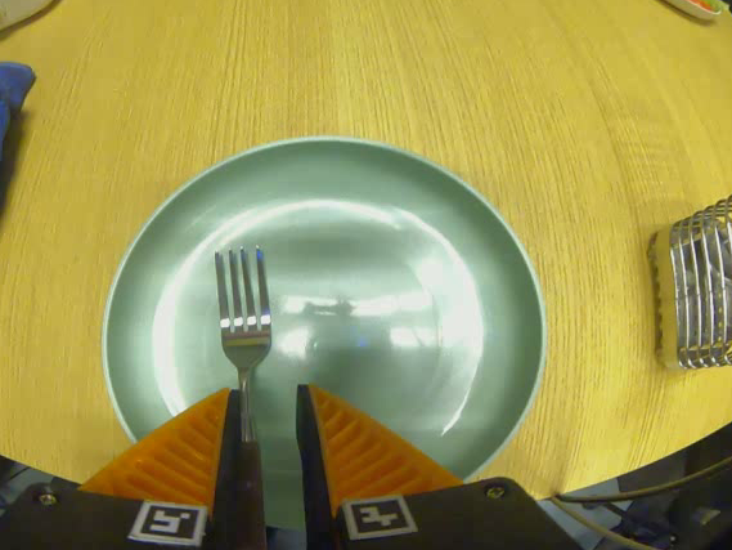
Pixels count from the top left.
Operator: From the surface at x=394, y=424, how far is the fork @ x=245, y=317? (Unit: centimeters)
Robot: 8.4 centimeters
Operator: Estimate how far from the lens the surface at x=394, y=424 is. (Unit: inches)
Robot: Somewhere near 6.8 inches.
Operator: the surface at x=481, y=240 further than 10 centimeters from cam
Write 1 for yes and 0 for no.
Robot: 1
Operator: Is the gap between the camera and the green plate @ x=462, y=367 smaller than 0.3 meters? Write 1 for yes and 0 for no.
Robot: 1
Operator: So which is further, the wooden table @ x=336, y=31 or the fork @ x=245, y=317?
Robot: Farther: the wooden table
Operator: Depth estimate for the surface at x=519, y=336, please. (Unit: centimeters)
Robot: Roughly 17.3 centimeters.
